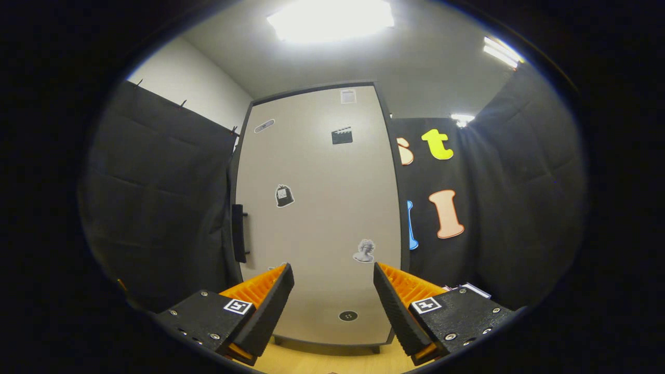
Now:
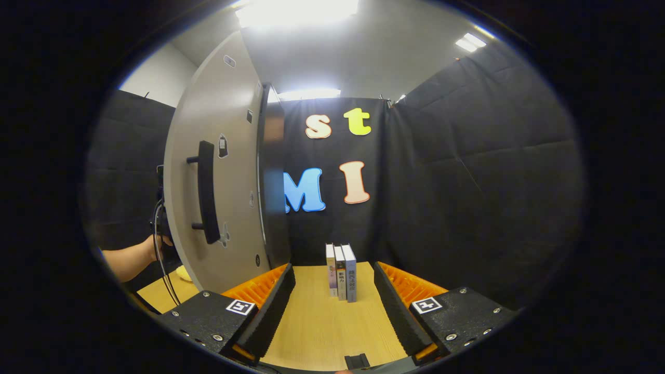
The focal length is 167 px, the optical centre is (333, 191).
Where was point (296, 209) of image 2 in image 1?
hidden
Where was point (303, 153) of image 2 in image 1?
hidden
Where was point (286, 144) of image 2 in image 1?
hidden
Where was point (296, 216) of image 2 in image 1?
hidden
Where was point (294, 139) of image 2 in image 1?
hidden
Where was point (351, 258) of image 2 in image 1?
hidden
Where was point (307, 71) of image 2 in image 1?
hidden
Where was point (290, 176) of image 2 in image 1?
hidden
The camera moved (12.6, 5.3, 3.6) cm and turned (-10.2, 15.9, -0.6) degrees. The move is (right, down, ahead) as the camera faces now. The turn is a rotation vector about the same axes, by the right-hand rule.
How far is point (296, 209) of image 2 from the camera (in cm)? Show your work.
Match in image 1: hidden, so can't triangulate
Depth ≈ 103.3 cm
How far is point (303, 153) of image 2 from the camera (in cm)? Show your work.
Match in image 1: hidden, so can't triangulate
Depth ≈ 110.0 cm
